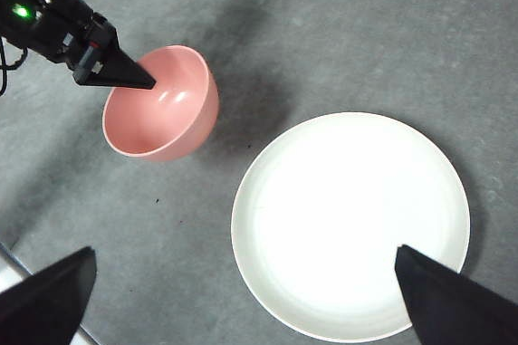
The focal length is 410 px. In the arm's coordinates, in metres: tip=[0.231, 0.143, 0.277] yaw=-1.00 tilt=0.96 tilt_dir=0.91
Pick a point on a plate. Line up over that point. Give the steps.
Plate: at (352, 222)
Going straight down, the gripper lands at: (374, 342)
Gap right in the image ≈ -0.006 m
Gap up in the image ≈ 0.099 m
Image right, in the arm's axes = (cos(yaw), sin(yaw)) = (cos(-1.00), sin(-1.00)) = (0.540, -0.841)
Image up, in the arm's axes = (-sin(yaw), cos(yaw)) = (0.841, 0.540)
Move = gap right × image right + gap up × image up = -0.006 × (0.540, -0.841) + 0.099 × (0.841, 0.540) = (0.080, 0.059) m
Goal = tip + move = (0.231, 0.143) + (0.080, 0.059) = (0.311, 0.202) m
Distance to move = √(0.080² + 0.059²) = 0.099 m
Lined up before moving (within 0.02 m)? 0.099 ≥ 0.02, so no
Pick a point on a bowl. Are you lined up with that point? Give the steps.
Bowl: at (165, 107)
Going straight down, the gripper lands at: (374, 342)
Gap right in the image ≈ -0.190 m
Gap up in the image ≈ 0.245 m
Image right, in the arm's axes = (cos(yaw), sin(yaw)) = (cos(-1.00), sin(-1.00)) = (0.540, -0.841)
Image up, in the arm's axes = (-sin(yaw), cos(yaw)) = (0.841, 0.540)
Move = gap right × image right + gap up × image up = -0.190 × (0.540, -0.841) + 0.245 × (0.841, 0.540) = (0.103, 0.292) m
Goal = tip + move = (0.231, 0.143) + (0.103, 0.292) = (0.334, 0.435) m
Distance to move = √(0.103² + 0.292²) = 0.310 m
Lined up (within 0.02 m)? 0.310 ≥ 0.02, so no
